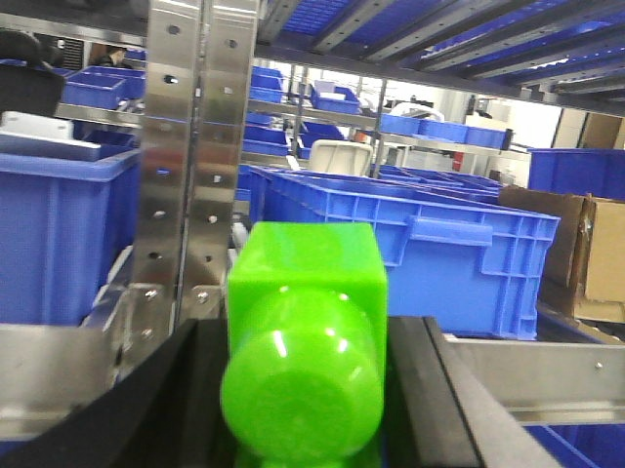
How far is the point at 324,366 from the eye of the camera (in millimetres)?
78

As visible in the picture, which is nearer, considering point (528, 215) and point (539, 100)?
point (528, 215)

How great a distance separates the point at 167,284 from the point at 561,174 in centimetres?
90.5

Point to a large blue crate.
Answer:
[430,253]

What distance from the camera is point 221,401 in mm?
88

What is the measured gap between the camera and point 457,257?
1.929ft

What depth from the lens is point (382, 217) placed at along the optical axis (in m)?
0.547

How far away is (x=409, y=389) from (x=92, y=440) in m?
0.051

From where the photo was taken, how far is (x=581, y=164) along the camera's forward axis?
104.0 cm

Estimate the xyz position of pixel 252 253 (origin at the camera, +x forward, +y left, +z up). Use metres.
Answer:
(0.099, 0.010, -0.008)

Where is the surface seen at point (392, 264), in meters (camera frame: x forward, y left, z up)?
(0.566, -0.107, -0.060)

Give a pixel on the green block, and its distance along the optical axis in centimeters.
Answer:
[305,283], 8.8 centimeters

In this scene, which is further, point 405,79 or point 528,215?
point 405,79

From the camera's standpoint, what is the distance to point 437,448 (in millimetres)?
71

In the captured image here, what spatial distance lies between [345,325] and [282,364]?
0.013 meters

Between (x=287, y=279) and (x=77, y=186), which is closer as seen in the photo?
(x=287, y=279)

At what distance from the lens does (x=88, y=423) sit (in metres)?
0.074

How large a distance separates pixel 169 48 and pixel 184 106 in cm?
6.1

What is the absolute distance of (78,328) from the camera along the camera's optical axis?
0.447 metres
